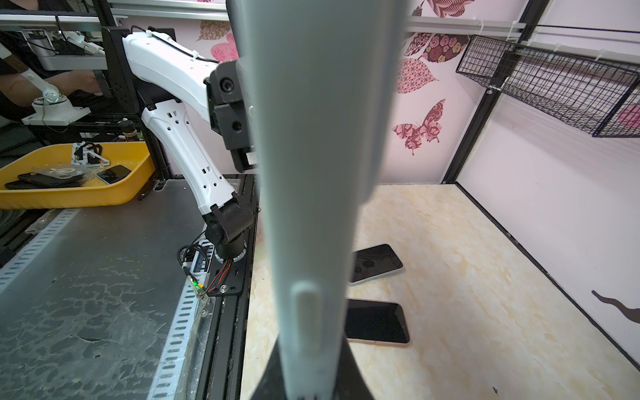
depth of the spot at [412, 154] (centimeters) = 81.8
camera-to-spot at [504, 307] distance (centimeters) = 47.6
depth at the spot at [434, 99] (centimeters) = 71.1
